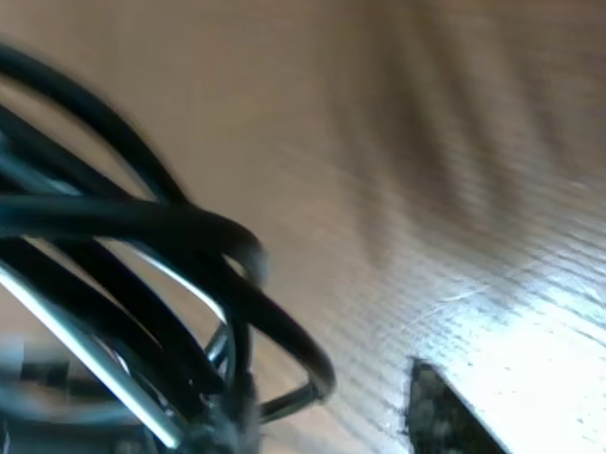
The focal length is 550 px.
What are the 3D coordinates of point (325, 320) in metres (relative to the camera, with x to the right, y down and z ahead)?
(0.010, 0.038, 0.225)

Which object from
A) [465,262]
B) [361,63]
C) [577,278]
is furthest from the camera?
[361,63]

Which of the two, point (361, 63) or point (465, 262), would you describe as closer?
point (465, 262)

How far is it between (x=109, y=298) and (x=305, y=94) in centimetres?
13.5

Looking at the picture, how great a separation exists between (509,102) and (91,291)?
13.1 centimetres

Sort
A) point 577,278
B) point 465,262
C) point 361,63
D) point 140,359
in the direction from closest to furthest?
point 140,359, point 577,278, point 465,262, point 361,63

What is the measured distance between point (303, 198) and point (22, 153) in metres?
0.137

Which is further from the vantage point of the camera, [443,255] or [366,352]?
[366,352]

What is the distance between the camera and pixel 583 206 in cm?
15.7

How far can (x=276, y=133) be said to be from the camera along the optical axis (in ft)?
0.771

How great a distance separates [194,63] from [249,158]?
59 mm

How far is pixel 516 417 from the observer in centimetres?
17.5

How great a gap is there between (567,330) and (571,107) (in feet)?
0.215

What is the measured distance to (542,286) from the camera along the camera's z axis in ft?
0.546

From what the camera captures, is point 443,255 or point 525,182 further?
point 443,255

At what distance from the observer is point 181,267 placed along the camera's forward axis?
0.108m

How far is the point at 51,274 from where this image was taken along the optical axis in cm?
10.6

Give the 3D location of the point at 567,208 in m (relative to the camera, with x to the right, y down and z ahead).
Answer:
(0.078, -0.005, 0.159)

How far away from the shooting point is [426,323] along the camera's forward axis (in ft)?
0.637

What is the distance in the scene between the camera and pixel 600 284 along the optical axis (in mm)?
155

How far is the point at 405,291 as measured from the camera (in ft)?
0.651

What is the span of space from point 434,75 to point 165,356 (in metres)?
0.126

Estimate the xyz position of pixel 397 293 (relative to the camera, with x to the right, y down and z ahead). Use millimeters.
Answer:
(35, 24, 201)
